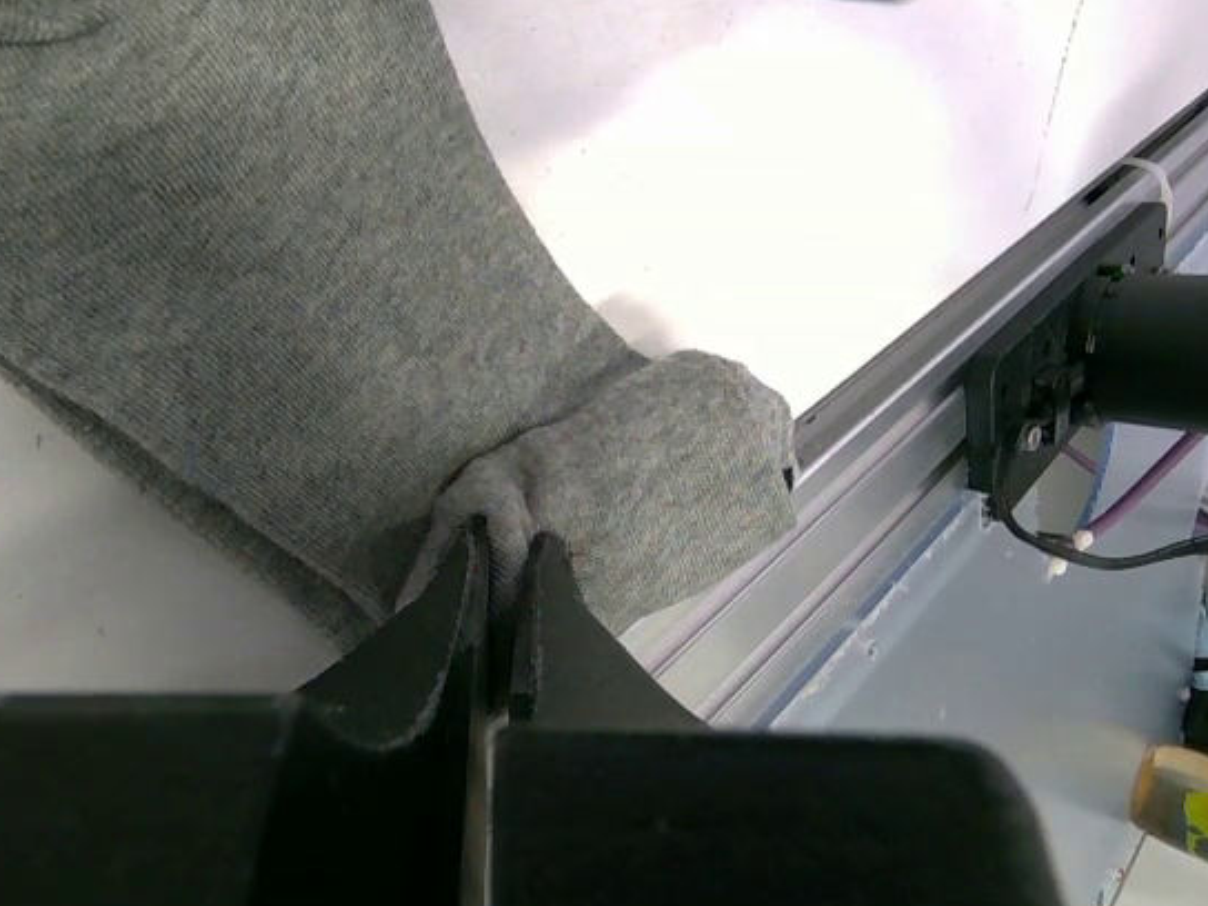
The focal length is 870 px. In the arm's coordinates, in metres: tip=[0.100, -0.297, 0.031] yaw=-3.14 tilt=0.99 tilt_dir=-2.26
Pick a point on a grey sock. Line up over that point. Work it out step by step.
Grey sock: at (223, 223)
Going straight down, the gripper lands at: (433, 522)
Error right in the picture ≈ -0.041 m
Error up in the picture ≈ 0.054 m
Picture right, in the arm's axes = (cos(yaw), sin(yaw)) = (cos(-3.14), sin(-3.14)) = (-1.000, -0.002)
Picture up, in the arm's axes = (-sin(yaw), cos(yaw)) = (0.002, -1.000)
Move = error right · picture right + error up · picture up = -0.041 · (-1.000, -0.002) + 0.054 · (0.002, -1.000) = (0.041, -0.054) m
New position = tip + move = (0.100, -0.297) + (0.041, -0.054) = (0.141, -0.351) m
Length of the move = √(0.041² + (-0.054)²) = 0.068 m
Lined up to begin with (within 0.02 m)? 0.068 ≥ 0.02, so no
